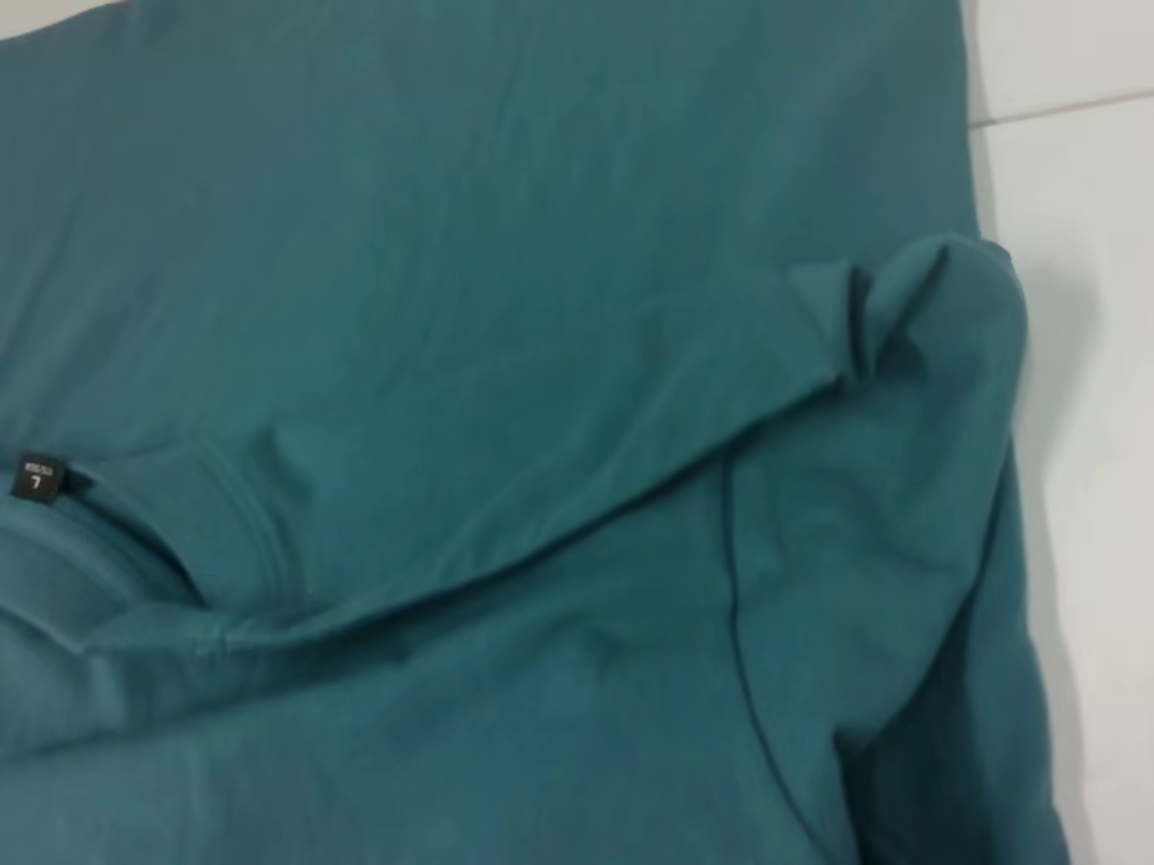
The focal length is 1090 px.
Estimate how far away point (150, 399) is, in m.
0.363
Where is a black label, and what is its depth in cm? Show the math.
Pixel: (42, 473)
Opposite edges: (34, 499), (45, 456)
Size in the image = sqrt((45 - 34)^2 + (499 - 456)^2) = 44 px
Physical size ≈ 1.3 cm
Depth = focal length * physical size / size in the image = 1090 * 1.3 / 44 = 32.2 cm
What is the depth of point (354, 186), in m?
0.383
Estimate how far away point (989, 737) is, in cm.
21.6
